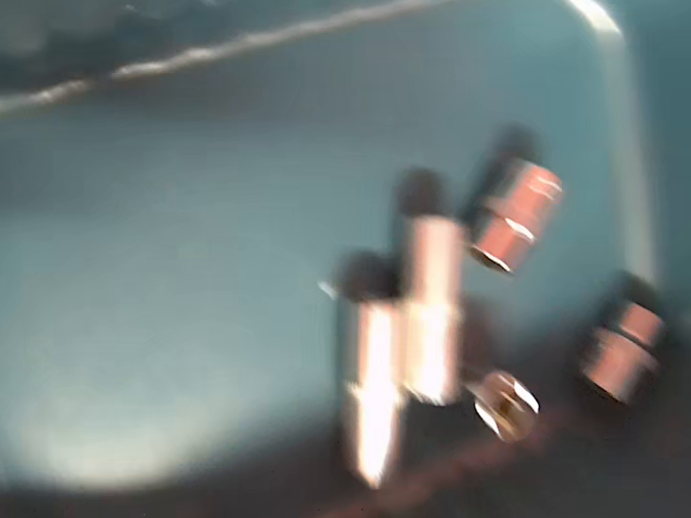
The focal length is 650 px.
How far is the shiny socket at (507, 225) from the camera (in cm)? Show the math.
Physical size ≈ 3.2 cm
Opposite edges: (481, 262), (547, 169)
Apparent size = sqrt((547 - 481)^2 + (262 - 169)^2) = 114 px
Depth = focal length * physical size / apparent size = 650 * 3.2 / 114 = 18.2 cm
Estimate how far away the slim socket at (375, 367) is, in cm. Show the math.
Physical size ≈ 5.1 cm
Opposite edges: (370, 485), (378, 299)
Apparent size = sqrt((378 - 370)^2 + (485 - 299)^2) = 186 px
Depth = focal length * physical size / apparent size = 650 * 5.1 / 186 = 17.8 cm
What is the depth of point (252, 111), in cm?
17.4
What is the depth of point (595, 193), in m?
0.21
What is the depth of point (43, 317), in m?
0.17
